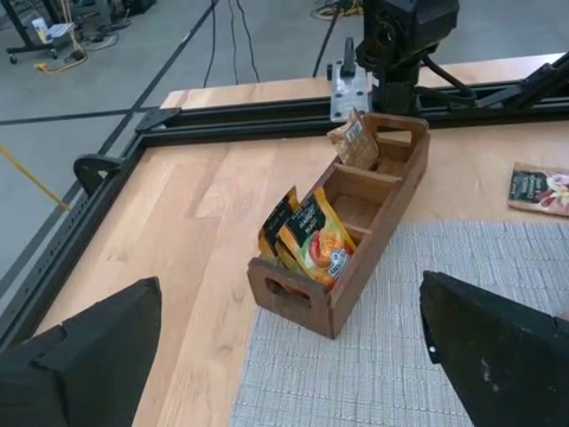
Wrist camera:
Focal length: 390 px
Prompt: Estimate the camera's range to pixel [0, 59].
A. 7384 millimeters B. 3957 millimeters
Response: B. 3957 millimeters

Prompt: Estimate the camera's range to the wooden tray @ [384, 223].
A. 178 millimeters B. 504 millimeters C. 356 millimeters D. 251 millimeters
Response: C. 356 millimeters

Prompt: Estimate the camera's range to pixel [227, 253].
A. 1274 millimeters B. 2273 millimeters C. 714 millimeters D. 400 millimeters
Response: D. 400 millimeters

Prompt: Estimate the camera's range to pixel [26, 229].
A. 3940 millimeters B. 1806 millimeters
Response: B. 1806 millimeters

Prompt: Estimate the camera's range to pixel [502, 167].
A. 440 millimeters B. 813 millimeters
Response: A. 440 millimeters

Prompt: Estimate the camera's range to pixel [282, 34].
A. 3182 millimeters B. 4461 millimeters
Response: A. 3182 millimeters

